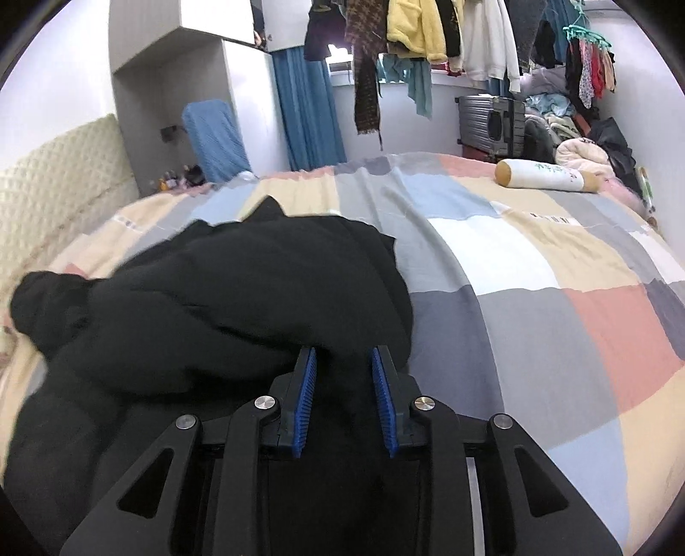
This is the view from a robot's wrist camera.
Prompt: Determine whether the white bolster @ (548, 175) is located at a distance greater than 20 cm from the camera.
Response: yep

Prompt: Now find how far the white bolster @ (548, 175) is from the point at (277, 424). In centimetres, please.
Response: roughly 73.5 cm

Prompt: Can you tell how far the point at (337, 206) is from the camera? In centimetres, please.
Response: The point at (337, 206) sits about 47.6 cm away.

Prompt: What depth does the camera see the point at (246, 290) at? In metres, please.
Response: Somewhere near 0.141 m.

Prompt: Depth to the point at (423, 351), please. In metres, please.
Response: Roughly 0.212 m.

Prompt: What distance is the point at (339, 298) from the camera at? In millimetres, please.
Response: I'd say 145 mm.

